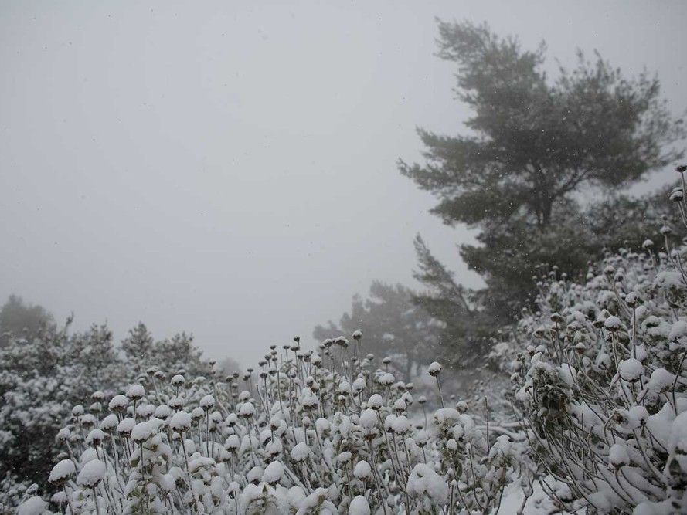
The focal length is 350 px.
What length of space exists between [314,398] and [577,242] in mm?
7885

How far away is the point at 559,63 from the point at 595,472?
1164 centimetres

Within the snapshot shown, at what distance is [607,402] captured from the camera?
251cm

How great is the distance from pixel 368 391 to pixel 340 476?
1.45m

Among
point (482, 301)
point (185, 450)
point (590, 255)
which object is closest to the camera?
point (185, 450)

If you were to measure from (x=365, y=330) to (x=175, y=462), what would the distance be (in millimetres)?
21480

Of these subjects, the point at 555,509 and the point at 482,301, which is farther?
the point at 482,301

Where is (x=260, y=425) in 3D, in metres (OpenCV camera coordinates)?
(-0.85, 1.71, 3.49)

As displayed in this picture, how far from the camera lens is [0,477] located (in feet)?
18.9

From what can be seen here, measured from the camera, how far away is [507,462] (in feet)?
6.48

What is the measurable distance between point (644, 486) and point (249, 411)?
6.83 ft

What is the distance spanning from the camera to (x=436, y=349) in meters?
12.3

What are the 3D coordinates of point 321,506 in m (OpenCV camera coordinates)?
(-0.11, 1.21, 1.69)

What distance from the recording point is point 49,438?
6048 mm

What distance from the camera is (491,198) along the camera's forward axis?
9.73 metres

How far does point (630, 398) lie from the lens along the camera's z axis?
1.75 meters

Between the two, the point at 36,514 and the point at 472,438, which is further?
the point at 472,438

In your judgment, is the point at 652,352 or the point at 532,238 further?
the point at 532,238

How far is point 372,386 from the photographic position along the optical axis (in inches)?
137

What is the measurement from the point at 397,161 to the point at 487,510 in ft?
36.3

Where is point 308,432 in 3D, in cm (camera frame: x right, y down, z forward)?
(-26, 128, 252)

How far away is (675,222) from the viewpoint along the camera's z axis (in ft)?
27.2

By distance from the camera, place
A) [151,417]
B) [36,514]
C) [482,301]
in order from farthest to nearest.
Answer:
[482,301] → [151,417] → [36,514]
